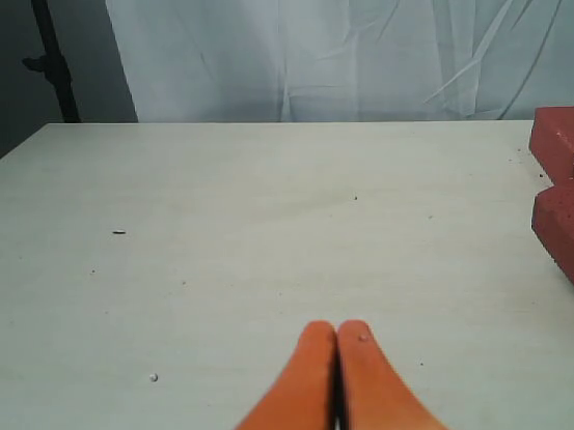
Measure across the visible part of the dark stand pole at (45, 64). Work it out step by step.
True size ≈ 5.1 cm
Edges: (30, 69), (64, 58)
Apparent size = √((64 - 30)² + (69 - 58)²) = 36 px
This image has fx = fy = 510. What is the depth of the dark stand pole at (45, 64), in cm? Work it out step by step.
Depth = focal length · true size / apparent size = 510 · 5.1 / 36 = 72.2 cm
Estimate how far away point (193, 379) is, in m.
0.329
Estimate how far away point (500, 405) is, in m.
0.305
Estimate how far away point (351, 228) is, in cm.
46.6
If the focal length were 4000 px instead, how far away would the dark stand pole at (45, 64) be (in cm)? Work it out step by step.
Depth = focal length · true size / apparent size = 4000 · 5.1 / 36 = 566.7 cm
